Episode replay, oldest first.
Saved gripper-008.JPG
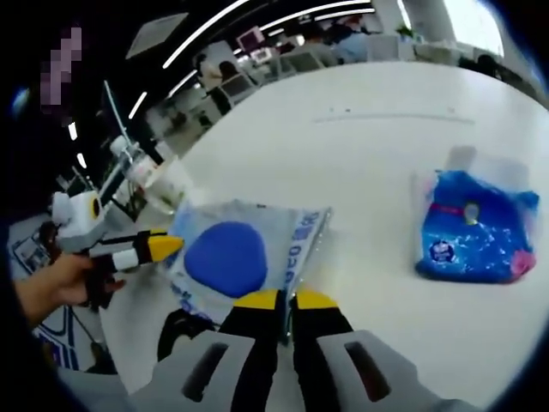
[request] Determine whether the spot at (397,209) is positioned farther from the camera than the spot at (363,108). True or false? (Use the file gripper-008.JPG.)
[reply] false
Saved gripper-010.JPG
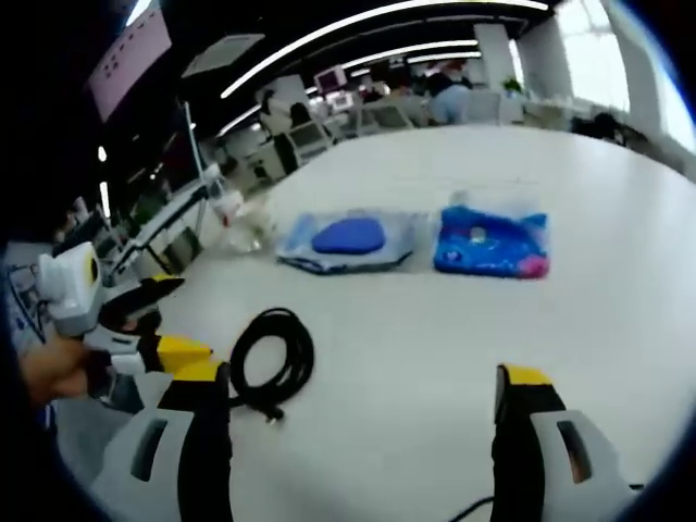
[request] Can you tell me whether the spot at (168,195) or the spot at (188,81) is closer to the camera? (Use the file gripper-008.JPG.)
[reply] the spot at (168,195)
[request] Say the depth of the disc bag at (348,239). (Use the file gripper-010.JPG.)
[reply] approx. 30.7 centimetres
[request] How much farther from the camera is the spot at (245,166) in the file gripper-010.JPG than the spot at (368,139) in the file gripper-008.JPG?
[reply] 409.4 centimetres
